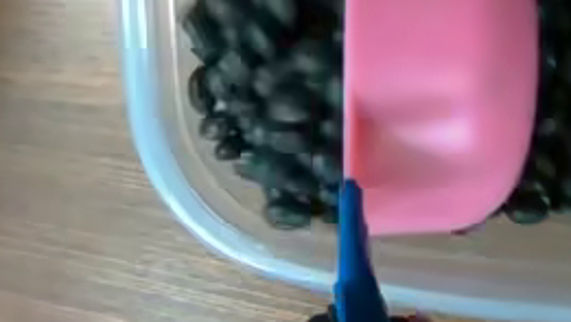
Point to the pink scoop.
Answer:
(434, 47)

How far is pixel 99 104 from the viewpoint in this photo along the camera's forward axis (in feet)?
0.874

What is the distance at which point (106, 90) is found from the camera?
0.264 meters

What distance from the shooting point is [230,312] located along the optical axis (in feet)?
0.876

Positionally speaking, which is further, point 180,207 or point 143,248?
point 143,248

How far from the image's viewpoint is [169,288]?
0.903 ft

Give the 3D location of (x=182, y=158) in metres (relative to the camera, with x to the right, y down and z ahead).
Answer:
(-0.023, -0.001, 0.172)

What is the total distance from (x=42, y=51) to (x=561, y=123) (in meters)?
0.193

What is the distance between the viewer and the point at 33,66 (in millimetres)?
274

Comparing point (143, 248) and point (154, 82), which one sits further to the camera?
point (143, 248)

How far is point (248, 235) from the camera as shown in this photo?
17.1 centimetres

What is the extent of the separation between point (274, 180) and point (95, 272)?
5.58 inches

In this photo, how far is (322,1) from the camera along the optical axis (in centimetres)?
15.8

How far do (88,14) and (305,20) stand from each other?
123 mm

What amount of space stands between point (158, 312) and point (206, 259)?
0.106ft

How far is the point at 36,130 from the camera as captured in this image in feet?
0.923

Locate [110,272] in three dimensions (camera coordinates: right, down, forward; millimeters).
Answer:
(-65, 41, 285)
